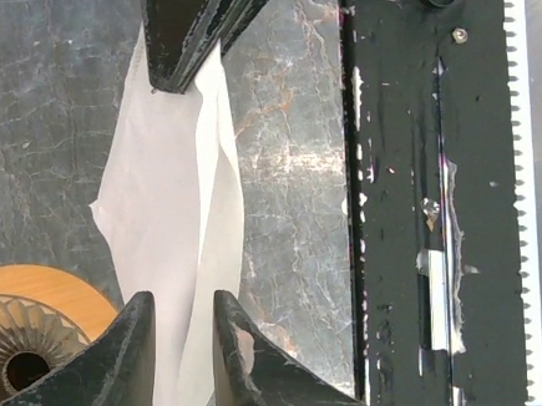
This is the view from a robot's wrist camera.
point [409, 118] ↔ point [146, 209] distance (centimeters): 28
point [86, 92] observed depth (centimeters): 37
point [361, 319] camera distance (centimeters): 39
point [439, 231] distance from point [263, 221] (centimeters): 12
